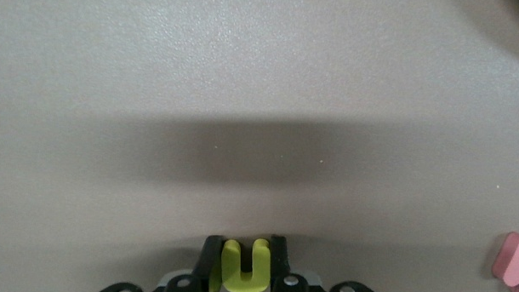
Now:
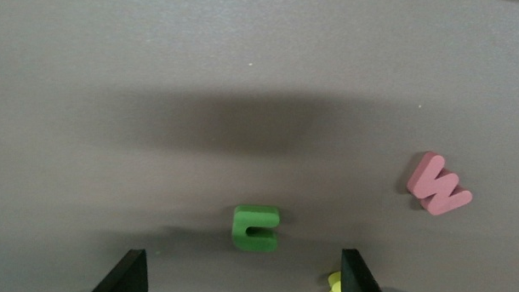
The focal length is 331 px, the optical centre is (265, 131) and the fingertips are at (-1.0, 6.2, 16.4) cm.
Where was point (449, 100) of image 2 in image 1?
out of view
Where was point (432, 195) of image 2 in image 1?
out of view
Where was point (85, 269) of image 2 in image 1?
out of view
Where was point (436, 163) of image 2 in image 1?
out of view
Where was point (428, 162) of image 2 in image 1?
[516, 246]
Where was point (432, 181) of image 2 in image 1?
out of view
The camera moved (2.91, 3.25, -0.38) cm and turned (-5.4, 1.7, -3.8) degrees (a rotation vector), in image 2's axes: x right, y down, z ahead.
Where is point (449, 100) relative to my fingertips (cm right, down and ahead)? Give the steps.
Same point in image 1: out of view, so can't triangulate
Estimated depth: about 17.3 cm
Right of the camera = (x - centre x) * depth / focal length = (449 - 265) * 17.3 / 331 = 9.6 cm
Down from the camera = (y - centre y) * depth / focal length = (100 - 131) * 17.3 / 331 = -1.6 cm
Offset = (right, down, depth) - fingertips = (9.6, -1.6, 17.3) - (-1.0, 6.2, 16.4) = (10.6, -7.8, 0.9) cm
Is that point where the fingertips would close? no
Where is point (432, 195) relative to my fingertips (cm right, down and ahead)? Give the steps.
Same point in image 1: out of view, so can't triangulate
Estimated depth: about 17.9 cm
Right of the camera = (x - centre x) * depth / focal length = (432 - 265) * 17.9 / 331 = 9.0 cm
Down from the camera = (y - centre y) * depth / focal length = (195 - 131) * 17.9 / 331 = 3.5 cm
Offset = (right, down, depth) - fingertips = (9.0, 3.5, 17.9) - (-1.0, 6.2, 16.4) = (10.0, -2.7, 1.5) cm
Is that point where the fingertips would close? no
